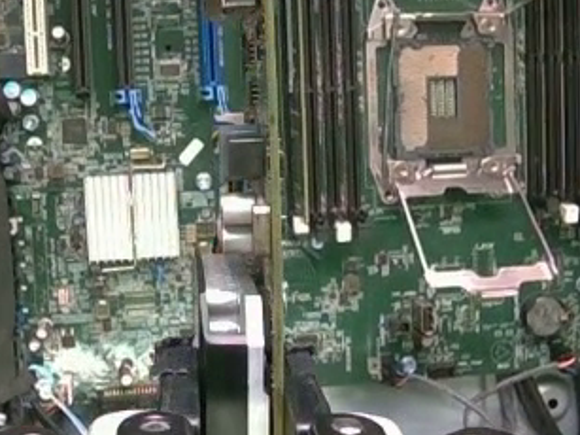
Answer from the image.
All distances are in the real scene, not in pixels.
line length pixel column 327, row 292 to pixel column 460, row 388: 8.9 cm.
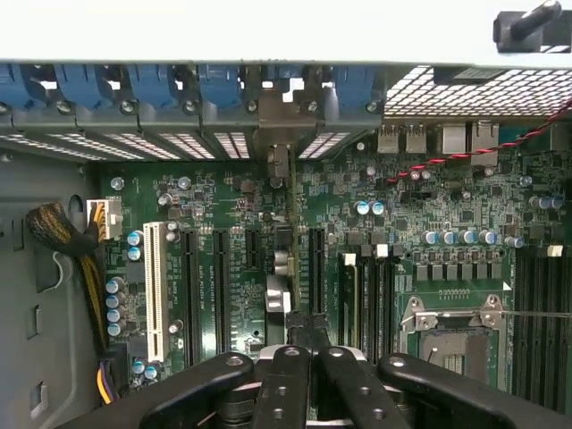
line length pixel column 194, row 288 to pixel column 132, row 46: 17.1 cm.
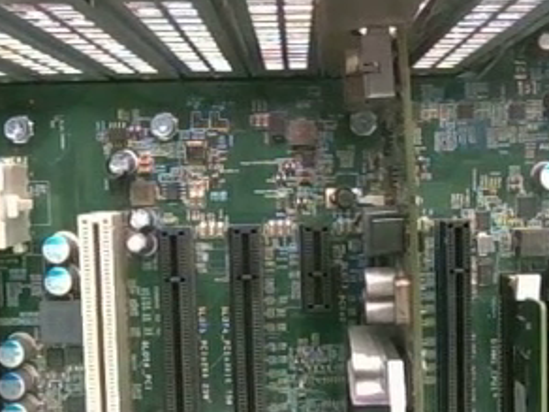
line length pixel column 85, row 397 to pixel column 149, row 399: 1.9 cm.
